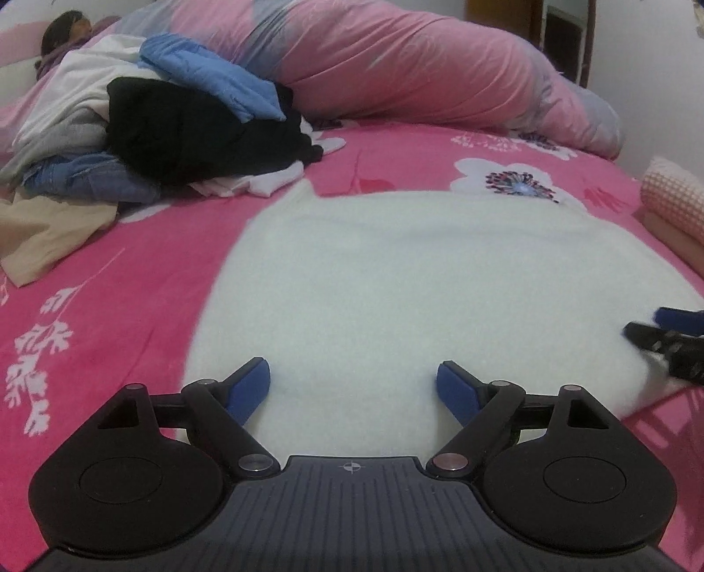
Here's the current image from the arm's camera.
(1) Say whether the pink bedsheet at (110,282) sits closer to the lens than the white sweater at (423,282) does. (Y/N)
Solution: N
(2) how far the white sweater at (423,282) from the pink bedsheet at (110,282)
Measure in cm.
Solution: Close to 26.7 centimetres.
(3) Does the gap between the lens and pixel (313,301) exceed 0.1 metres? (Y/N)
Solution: Y
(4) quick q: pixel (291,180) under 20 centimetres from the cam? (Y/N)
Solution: N
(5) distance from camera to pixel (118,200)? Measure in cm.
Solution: 32.5 centimetres or so.
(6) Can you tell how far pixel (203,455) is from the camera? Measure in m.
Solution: Its depth is about 0.060 metres.
